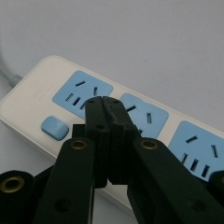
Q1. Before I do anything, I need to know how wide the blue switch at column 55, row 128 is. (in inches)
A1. It's about 0.5 inches across.

